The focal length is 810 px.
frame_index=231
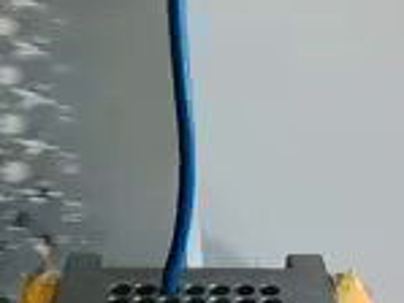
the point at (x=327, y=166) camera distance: 15 inches
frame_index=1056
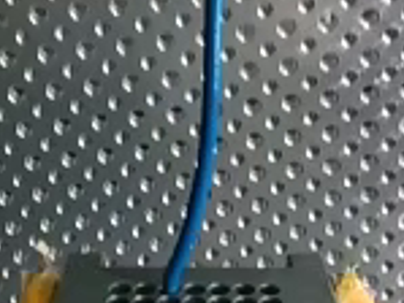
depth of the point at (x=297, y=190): 18 inches
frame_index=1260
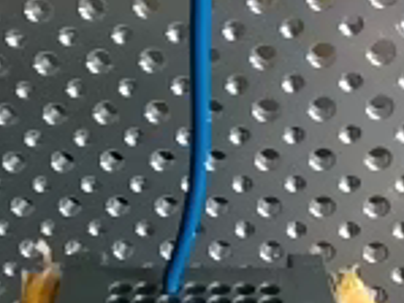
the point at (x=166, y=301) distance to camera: 5 inches
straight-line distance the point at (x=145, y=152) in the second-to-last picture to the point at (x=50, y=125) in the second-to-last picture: 2 inches
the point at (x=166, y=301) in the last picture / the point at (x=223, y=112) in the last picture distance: 7 inches
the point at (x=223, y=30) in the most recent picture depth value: 11 inches
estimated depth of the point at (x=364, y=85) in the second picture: 16 inches
